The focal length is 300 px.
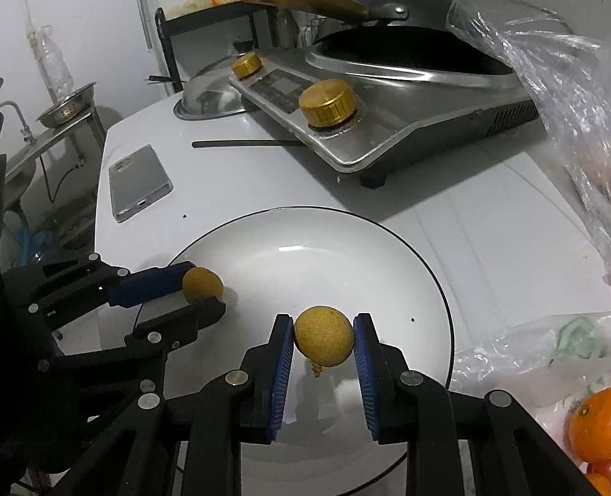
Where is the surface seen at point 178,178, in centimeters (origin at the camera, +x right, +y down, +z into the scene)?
(-14.9, -8.0, 31.9)

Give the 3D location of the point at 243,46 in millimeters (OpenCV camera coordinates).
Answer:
(-125, -384, 460)

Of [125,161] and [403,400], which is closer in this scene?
[403,400]

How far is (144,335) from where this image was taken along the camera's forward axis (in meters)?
0.125

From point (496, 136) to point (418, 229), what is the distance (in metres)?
0.214

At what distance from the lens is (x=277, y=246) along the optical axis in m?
0.202

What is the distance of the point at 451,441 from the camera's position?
0.052m

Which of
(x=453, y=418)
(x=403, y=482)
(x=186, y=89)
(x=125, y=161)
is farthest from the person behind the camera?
(x=186, y=89)

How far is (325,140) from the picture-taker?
0.196 meters

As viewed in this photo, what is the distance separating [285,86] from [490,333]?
28.7 cm

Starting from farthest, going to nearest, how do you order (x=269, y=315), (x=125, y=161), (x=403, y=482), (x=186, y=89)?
(x=186, y=89), (x=125, y=161), (x=269, y=315), (x=403, y=482)

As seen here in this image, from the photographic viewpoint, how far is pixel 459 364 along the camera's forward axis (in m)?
0.138

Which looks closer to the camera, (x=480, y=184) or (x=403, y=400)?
(x=403, y=400)

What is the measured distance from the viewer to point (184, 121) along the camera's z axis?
17.90 inches

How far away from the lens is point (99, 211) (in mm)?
310

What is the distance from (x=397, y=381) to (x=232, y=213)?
0.216 meters

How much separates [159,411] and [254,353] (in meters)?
0.039

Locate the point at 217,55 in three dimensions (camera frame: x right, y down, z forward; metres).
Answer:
(-0.350, -0.740, 0.929)

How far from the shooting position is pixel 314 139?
0.203 meters

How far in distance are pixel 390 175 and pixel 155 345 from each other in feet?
0.776

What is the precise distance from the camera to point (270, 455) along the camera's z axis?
121mm

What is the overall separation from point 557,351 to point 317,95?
0.747 feet
